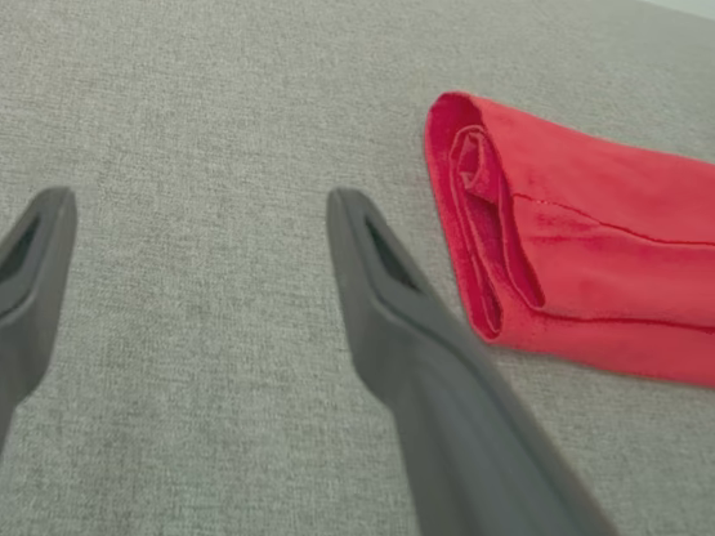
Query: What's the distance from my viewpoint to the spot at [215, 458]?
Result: 18.3 cm
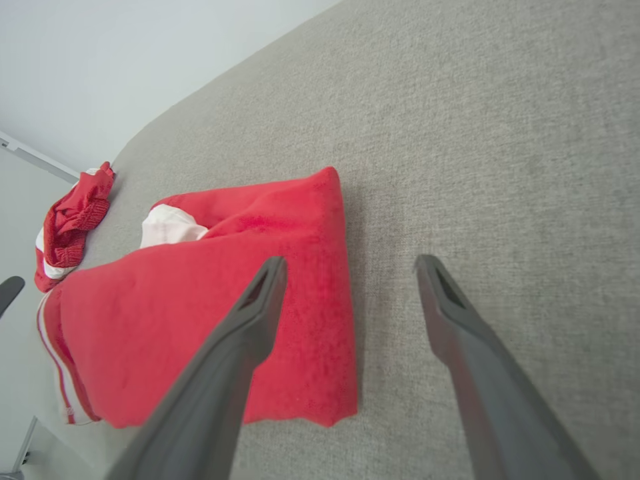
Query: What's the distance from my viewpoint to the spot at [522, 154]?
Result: 12.9 cm
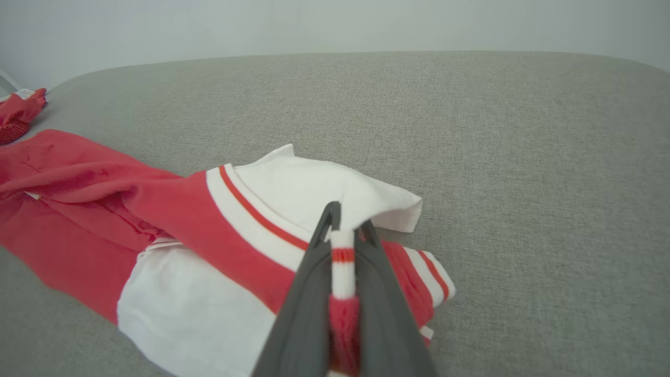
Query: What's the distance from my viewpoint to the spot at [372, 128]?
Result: 23.0 cm
